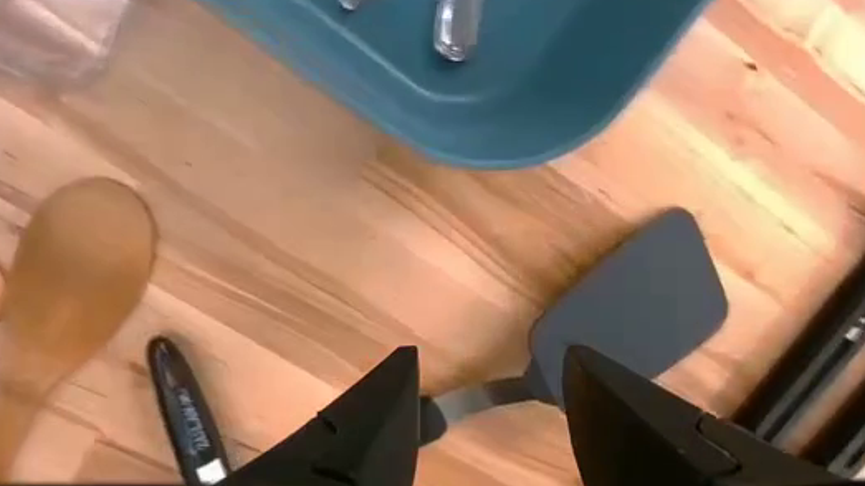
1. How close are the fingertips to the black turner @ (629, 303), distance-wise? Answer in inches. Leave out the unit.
6.8
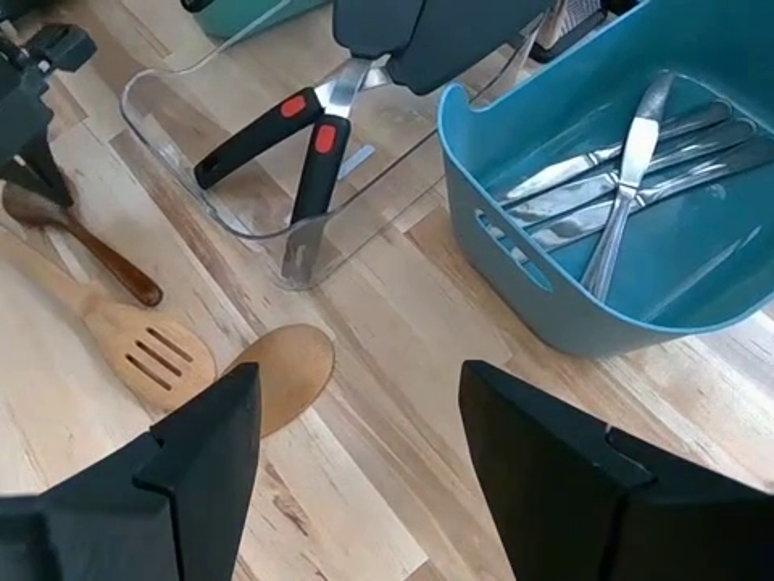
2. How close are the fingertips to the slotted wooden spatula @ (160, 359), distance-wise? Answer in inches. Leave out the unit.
11.8
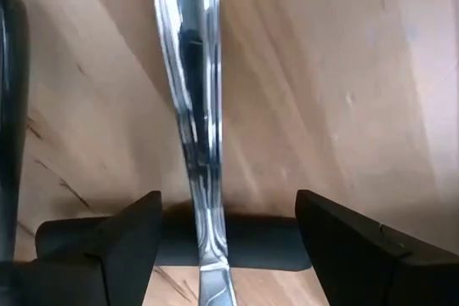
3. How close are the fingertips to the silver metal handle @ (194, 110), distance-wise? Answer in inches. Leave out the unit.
1.6
